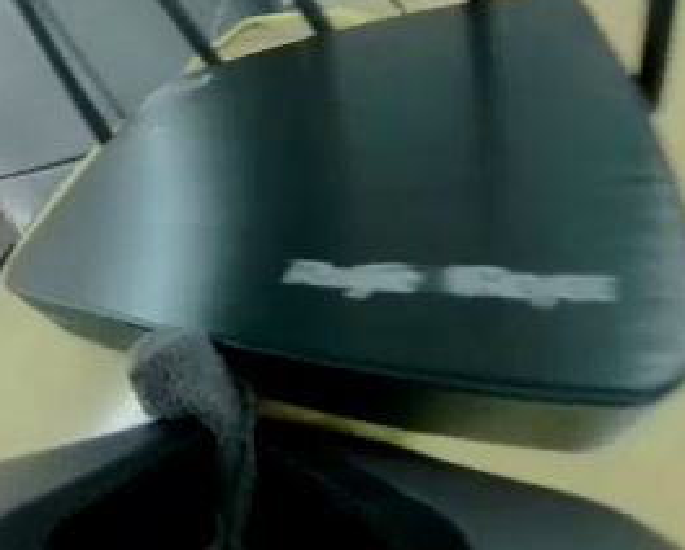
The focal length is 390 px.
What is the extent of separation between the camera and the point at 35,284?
134mm

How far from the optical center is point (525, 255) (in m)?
0.087

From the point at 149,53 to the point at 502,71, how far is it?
47.8 cm

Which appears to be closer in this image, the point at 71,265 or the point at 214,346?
the point at 214,346

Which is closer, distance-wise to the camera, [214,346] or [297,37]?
[214,346]

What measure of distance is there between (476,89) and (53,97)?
426 mm

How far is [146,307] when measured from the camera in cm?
10.8

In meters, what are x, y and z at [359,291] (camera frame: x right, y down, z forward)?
(0.004, 0.004, 0.093)

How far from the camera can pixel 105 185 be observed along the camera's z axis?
0.163 metres

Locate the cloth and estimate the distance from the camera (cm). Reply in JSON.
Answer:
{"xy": [182, 374], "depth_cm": 9.7}

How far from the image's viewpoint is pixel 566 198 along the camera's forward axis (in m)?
0.092

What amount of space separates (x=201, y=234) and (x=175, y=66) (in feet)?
1.599

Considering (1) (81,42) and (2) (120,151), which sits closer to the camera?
(2) (120,151)

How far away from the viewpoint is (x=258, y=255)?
10.7cm

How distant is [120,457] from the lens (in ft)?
0.228

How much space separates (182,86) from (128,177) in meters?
0.086

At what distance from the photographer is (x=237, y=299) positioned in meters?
0.100

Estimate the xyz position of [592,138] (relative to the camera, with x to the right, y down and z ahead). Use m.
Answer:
(0.069, -0.034, 0.099)
